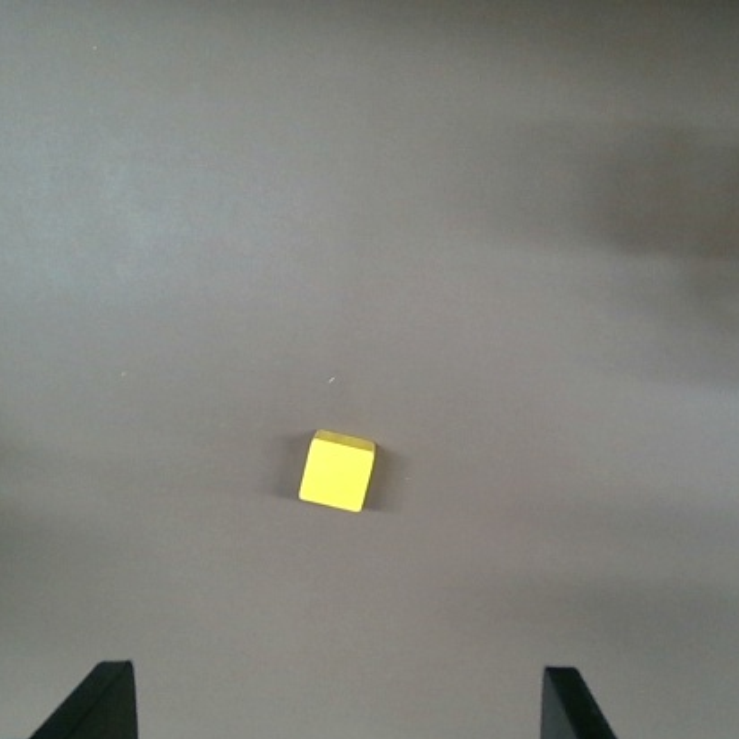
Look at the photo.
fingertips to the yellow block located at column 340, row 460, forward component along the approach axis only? 0.372m
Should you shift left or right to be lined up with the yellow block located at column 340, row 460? Left
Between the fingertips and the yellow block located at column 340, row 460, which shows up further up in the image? The yellow block located at column 340, row 460
